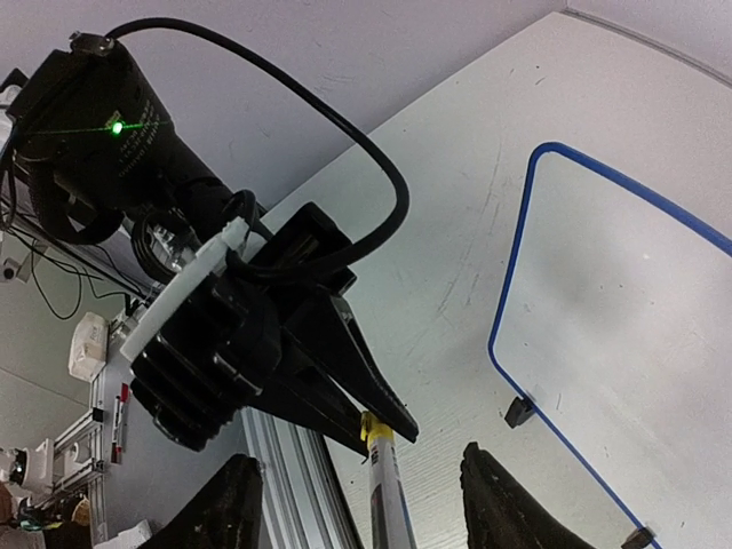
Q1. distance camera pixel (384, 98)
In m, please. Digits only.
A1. 0.651

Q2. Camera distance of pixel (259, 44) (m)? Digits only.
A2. 0.522

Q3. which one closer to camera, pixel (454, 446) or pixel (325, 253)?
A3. pixel (325, 253)

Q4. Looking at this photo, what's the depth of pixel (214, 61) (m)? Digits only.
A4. 0.514

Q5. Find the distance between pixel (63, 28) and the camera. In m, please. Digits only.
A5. 0.382

